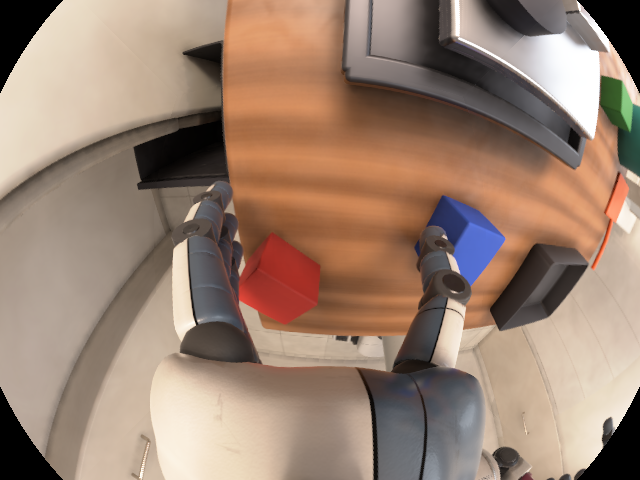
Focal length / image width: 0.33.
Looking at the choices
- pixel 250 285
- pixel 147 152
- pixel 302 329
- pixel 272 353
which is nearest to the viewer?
pixel 250 285

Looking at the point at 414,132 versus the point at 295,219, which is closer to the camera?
the point at 414,132

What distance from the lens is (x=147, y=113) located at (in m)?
0.246

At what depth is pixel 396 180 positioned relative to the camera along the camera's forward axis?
15.5 centimetres

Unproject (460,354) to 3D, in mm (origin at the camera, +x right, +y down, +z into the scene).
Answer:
(1832, 1493, 2055)

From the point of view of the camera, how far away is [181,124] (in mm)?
510

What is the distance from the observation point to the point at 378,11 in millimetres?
65

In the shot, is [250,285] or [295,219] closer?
[250,285]

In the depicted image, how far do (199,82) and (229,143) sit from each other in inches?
17.84

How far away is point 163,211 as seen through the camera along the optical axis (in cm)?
109.9

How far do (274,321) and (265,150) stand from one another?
0.226 metres

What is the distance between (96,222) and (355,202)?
113.0 cm

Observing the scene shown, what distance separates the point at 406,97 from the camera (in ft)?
0.385

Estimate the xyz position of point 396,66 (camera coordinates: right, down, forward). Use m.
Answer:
(0.037, -0.085, 0.075)

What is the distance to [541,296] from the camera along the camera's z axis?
0.785 feet

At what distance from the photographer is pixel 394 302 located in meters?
0.242

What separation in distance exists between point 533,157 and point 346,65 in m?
0.203

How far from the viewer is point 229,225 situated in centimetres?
12.4

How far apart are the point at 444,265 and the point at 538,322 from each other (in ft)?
8.056

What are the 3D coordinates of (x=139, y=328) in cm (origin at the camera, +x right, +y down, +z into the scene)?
(-80.5, 39.5, 64.3)

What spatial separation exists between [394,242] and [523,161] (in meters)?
0.161

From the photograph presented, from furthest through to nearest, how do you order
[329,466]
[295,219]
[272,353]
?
[272,353] > [295,219] > [329,466]

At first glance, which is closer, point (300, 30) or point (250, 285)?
point (300, 30)
